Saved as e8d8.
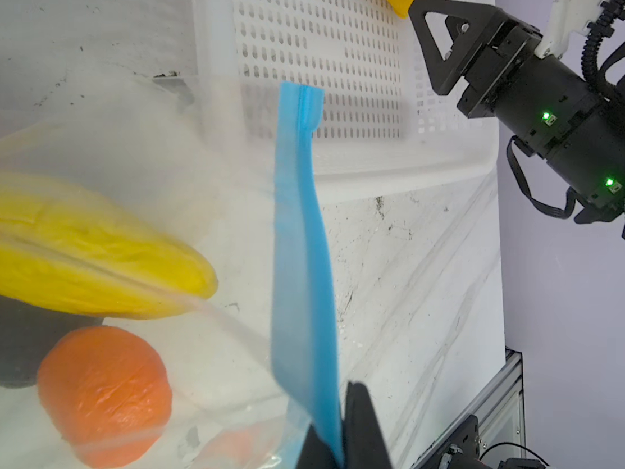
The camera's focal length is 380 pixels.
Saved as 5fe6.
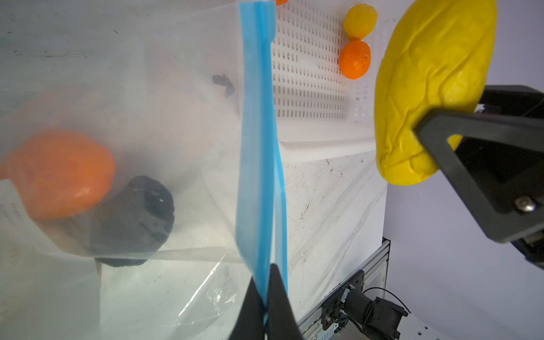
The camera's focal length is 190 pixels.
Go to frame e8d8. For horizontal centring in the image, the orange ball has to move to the right.
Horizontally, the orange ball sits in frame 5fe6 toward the right.
